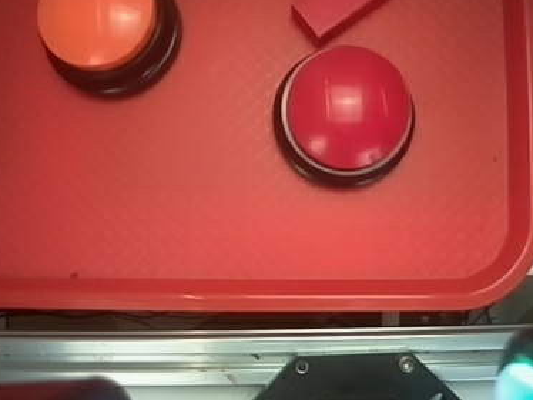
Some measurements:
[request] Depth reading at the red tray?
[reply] 11.7 in
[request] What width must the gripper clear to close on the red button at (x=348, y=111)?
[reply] 3.1 in
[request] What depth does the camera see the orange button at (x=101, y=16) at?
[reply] 10.3 in
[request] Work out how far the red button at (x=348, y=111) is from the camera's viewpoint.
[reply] 10.5 in
